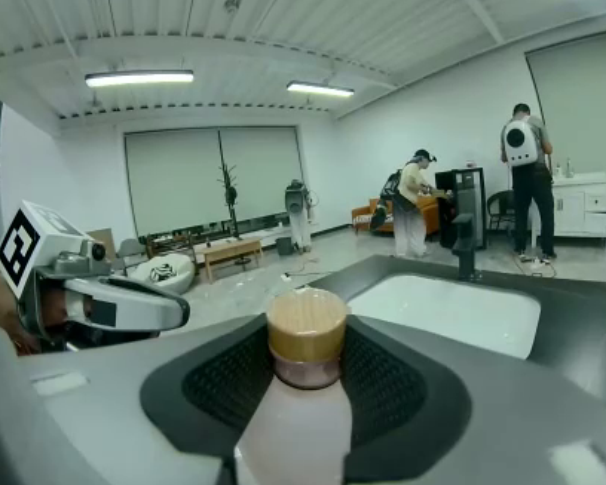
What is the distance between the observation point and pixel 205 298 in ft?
8.28

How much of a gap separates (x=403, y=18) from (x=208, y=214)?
4.14 meters

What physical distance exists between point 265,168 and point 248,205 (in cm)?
82.1

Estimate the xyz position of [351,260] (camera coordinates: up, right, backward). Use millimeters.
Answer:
(-250, 653, -3027)

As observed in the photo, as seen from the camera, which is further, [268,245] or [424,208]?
[268,245]

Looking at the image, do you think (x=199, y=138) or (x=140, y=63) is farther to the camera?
(x=199, y=138)

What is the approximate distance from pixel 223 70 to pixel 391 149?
3.14 m

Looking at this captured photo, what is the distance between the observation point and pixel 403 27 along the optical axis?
174.0 centimetres

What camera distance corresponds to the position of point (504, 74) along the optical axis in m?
1.82

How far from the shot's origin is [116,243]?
10.374ft

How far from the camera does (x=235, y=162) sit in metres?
4.02

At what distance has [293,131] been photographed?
4.48m

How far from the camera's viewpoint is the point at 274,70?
101.53 inches

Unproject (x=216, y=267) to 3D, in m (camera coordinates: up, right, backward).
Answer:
(-0.438, -1.439, -3.656)

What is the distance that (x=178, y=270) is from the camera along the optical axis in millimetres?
2847

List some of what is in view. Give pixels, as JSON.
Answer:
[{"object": "pale pink bottle", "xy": [294, 427]}]

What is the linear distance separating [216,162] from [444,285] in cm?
416.8

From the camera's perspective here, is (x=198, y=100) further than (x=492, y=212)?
Yes
